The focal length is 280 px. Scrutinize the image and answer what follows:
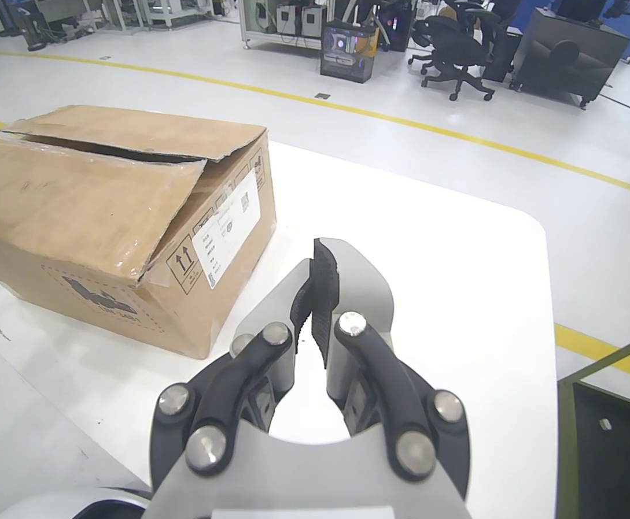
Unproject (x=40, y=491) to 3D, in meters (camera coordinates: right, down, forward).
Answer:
(-0.741, 0.625, 0.666)

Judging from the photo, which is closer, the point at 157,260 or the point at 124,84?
the point at 157,260

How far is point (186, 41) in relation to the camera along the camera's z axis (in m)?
3.463

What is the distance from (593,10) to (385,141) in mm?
2404

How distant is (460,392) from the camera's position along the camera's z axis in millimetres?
304

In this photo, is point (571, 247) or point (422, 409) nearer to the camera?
point (422, 409)

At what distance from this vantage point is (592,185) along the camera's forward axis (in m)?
1.653

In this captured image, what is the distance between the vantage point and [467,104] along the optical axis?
237.0cm

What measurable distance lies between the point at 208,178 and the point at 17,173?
0.199 metres

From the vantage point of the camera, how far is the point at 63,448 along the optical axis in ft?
2.455

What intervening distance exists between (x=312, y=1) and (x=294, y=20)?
390mm

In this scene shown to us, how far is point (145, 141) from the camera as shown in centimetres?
28.7

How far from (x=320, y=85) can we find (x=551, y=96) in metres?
2.331

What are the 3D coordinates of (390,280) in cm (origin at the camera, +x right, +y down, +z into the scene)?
(10.7, 3.0, 40.2)

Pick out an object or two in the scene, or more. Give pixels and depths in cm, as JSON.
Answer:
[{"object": "box", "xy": [90, 214], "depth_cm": 23.0}]

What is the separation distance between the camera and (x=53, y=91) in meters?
2.434

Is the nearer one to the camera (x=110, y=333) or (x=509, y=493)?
(x=509, y=493)

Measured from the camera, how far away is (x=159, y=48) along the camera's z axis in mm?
3283
